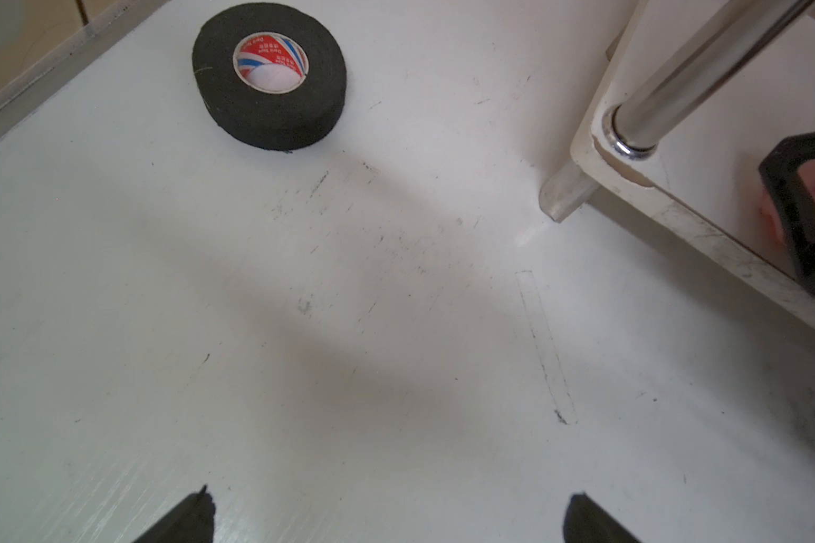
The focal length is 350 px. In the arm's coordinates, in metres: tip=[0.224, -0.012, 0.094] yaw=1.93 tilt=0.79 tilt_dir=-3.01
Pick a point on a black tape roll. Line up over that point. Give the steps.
Black tape roll: pixel (269, 73)
Spot straight below the gripper: (349, 474)
Gap right in the picture ≈ -0.059 m
Gap up in the picture ≈ 0.228 m
Picture right, in the arm's axes = (cos(yaw), sin(yaw)) = (cos(1.93), sin(1.93)) = (-0.352, 0.936)
Picture up, in the arm's axes = (-sin(yaw), cos(yaw)) = (-0.936, -0.352)
Move = gap right × picture right + gap up × picture up = -0.059 × (-0.352, 0.936) + 0.228 × (-0.936, -0.352) = (-0.193, -0.135) m
New position = tip + move = (0.224, -0.012) + (-0.193, -0.135) = (0.031, -0.147) m
Length of the move = √((-0.193)² + (-0.135)²) = 0.236 m
Lined up already (within 0.02 m)? 0.236 ≥ 0.02, so no
